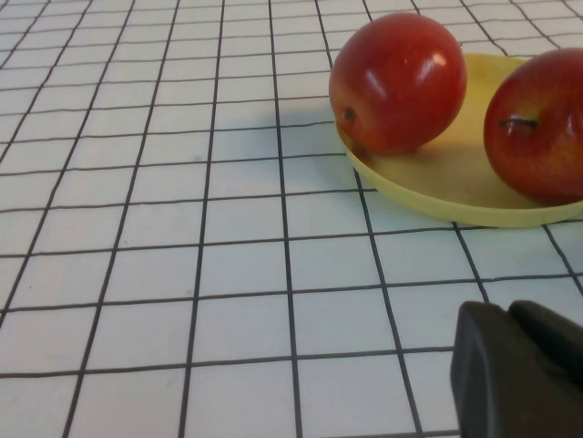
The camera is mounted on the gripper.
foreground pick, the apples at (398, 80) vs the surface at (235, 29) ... the apples at (398, 80)
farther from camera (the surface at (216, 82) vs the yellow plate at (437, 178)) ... the surface at (216, 82)
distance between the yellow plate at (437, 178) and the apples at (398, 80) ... 6.8 centimeters
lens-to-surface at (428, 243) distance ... 30.1 centimeters
